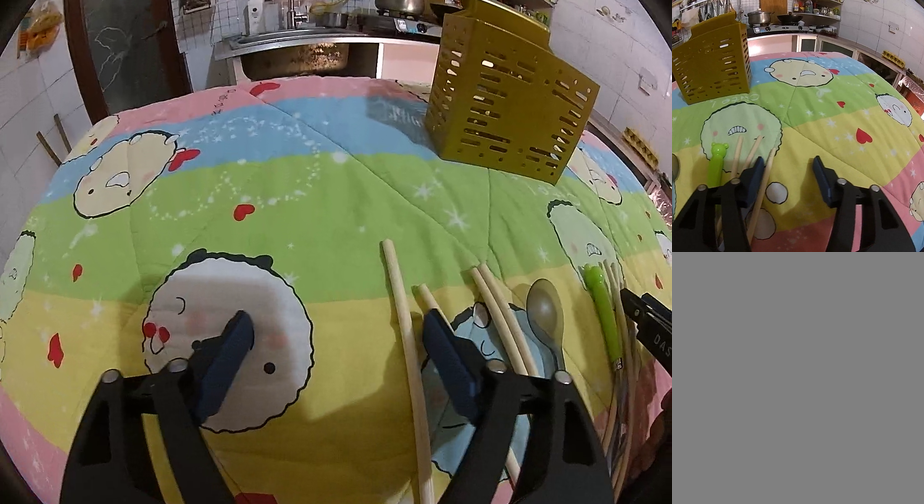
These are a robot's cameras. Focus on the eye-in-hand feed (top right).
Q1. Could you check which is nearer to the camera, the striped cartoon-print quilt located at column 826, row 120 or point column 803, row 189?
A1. point column 803, row 189

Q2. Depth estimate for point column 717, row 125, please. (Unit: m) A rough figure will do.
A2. about 0.14 meters

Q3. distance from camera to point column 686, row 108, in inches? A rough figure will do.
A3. about 6 inches

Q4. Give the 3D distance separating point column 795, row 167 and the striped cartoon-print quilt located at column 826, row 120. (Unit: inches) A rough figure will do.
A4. about 3 inches

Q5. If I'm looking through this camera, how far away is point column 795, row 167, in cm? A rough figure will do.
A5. about 12 centimeters

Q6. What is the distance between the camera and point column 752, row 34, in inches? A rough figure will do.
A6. about 33 inches

